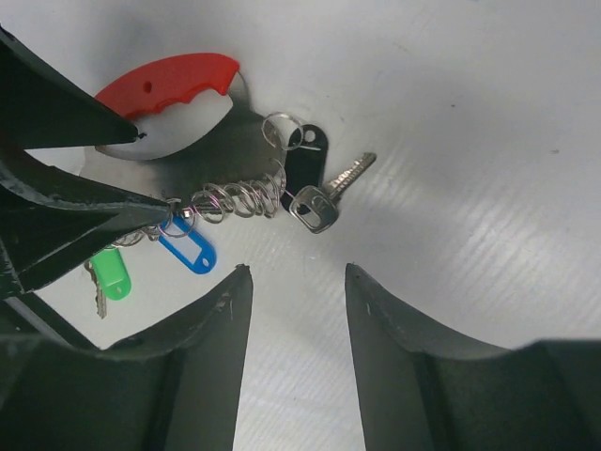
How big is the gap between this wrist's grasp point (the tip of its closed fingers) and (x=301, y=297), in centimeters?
6.3

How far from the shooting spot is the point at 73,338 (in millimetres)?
275

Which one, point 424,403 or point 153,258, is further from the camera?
point 153,258

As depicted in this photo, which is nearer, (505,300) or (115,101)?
(505,300)

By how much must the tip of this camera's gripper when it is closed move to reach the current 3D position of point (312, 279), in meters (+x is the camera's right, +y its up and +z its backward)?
(0.007, -0.010, -0.056)

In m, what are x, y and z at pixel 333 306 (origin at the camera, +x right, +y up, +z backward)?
(0.018, -0.042, -0.204)

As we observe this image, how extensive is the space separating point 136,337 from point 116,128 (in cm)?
17.6

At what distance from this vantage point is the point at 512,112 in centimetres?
16.4

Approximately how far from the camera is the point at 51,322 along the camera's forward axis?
0.28m

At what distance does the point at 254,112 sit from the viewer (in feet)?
0.67

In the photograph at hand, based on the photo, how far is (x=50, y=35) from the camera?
241mm

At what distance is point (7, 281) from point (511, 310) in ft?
0.74

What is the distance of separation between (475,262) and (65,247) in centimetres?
19.6

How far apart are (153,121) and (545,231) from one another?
0.727 feet

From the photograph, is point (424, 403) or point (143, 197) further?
point (143, 197)

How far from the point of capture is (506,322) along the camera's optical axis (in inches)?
6.95

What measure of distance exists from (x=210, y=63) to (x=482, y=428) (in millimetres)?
209

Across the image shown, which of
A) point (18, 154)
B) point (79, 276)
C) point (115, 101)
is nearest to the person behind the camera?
point (18, 154)

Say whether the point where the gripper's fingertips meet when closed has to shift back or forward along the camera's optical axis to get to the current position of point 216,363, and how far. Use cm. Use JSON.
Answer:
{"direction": "back", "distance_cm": 6.2}

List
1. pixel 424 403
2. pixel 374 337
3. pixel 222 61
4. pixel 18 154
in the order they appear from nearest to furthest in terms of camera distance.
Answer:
pixel 424 403
pixel 374 337
pixel 18 154
pixel 222 61

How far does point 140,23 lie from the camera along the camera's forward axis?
8.60 inches

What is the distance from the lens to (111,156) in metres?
0.24

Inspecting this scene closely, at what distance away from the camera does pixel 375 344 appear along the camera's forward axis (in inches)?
3.71

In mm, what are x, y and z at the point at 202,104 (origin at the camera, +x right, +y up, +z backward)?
(-58, 73, -212)

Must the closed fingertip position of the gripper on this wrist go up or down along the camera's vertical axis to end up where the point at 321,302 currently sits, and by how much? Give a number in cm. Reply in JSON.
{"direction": "down", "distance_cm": 2.2}

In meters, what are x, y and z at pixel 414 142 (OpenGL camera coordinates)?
(0.055, 0.043, -0.179)

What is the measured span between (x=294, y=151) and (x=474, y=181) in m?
0.09
